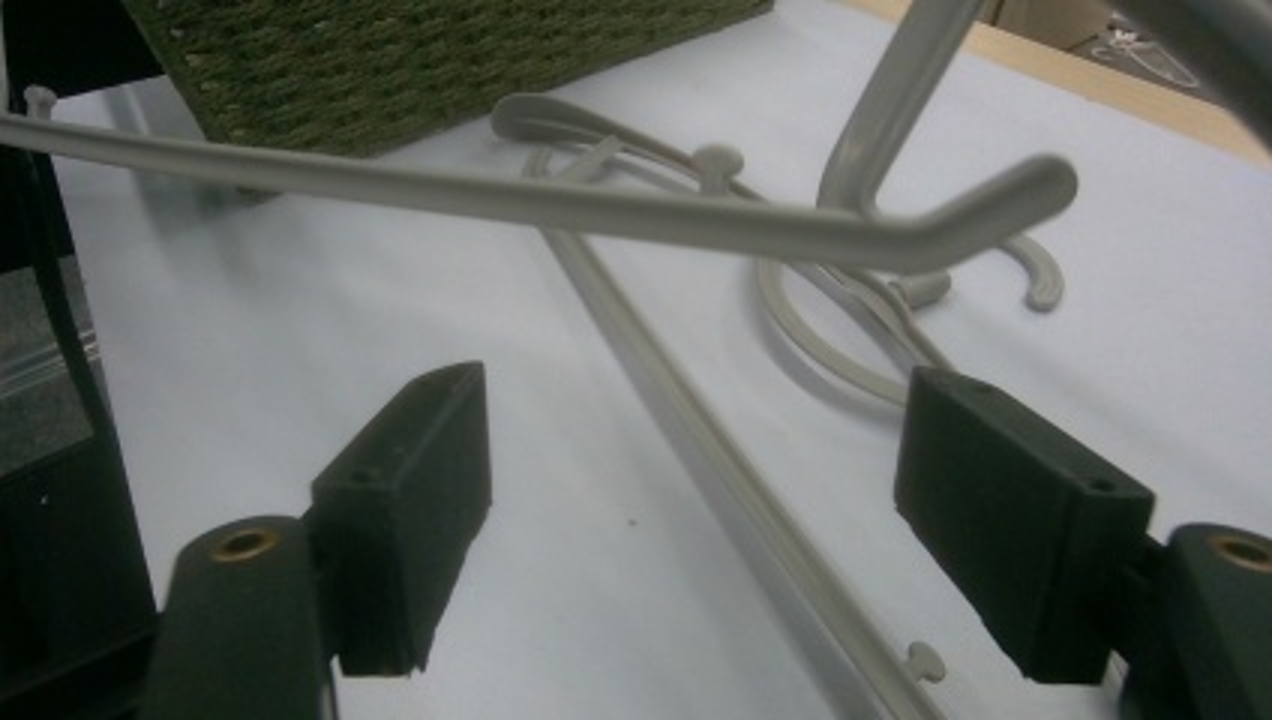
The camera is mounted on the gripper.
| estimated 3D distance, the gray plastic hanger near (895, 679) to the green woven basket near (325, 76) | 34.6 centimeters |
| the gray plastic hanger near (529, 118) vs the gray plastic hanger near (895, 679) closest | The gray plastic hanger near (895, 679) |
